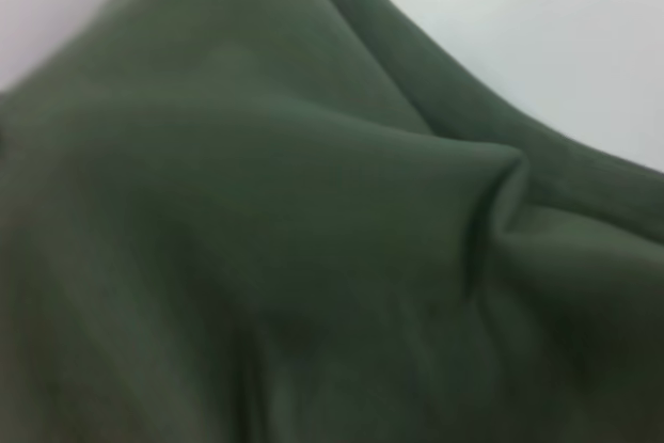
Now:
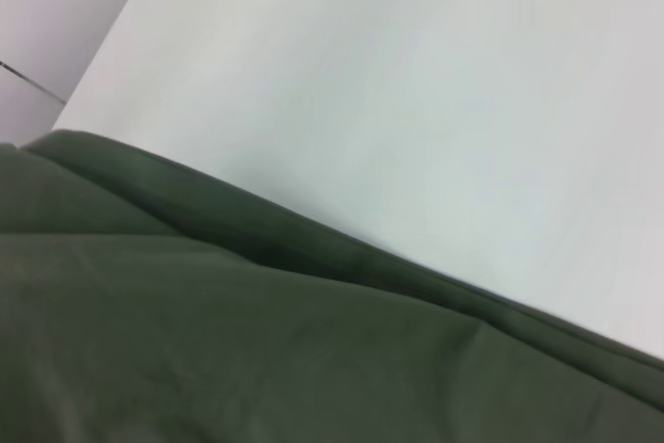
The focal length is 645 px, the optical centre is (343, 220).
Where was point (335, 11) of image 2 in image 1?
out of view
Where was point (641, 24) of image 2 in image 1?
out of view
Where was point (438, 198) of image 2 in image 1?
out of view
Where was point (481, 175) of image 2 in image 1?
out of view
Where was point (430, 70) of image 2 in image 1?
out of view
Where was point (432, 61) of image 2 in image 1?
out of view
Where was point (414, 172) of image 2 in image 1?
out of view
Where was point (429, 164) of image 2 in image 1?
out of view
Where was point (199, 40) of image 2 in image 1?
out of view
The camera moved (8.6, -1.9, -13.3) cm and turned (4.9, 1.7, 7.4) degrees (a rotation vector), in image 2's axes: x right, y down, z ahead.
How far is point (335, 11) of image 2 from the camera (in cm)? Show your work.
Match in image 1: out of view, so can't triangulate
Depth ≈ 49.3 cm
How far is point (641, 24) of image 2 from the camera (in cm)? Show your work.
Match in image 1: out of view, so can't triangulate
Depth ≈ 32.6 cm
